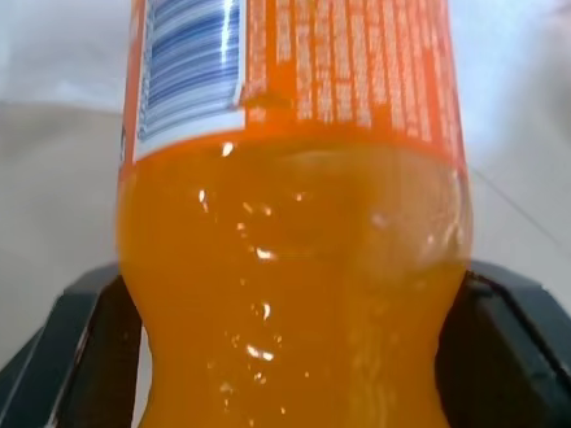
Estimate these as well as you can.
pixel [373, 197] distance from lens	6.5 centimeters
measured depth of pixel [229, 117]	6.4 centimeters
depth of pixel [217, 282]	6.5 centimeters
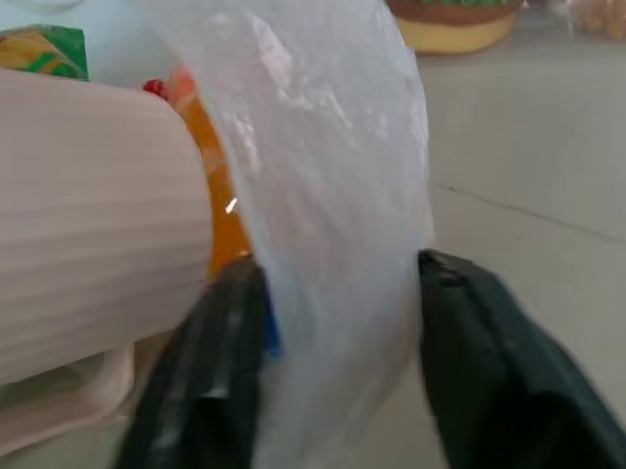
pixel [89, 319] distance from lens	9.4 centimeters
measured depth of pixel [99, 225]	9.1 centimeters
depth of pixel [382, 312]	8.2 centimeters
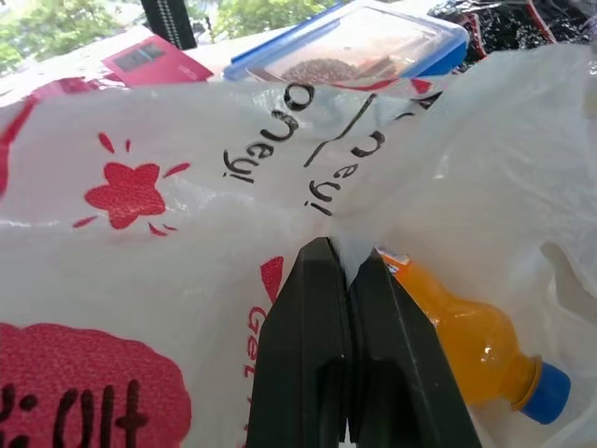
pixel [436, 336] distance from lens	6.5 centimeters
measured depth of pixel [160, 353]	9.2 centimeters
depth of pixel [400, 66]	29.5 centimeters
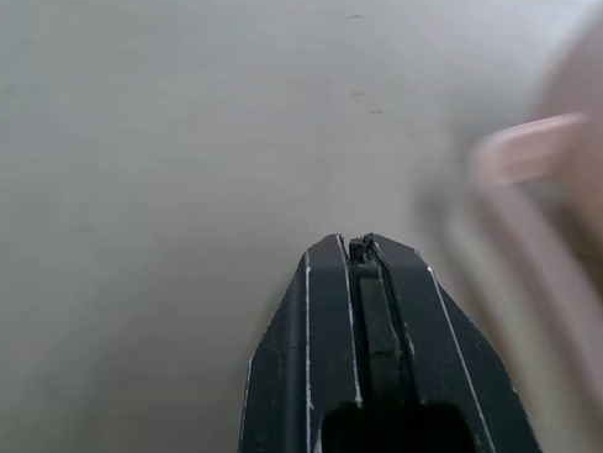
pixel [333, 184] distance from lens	14.2 centimeters
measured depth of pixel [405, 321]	6.6 centimeters
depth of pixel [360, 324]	6.6 centimeters
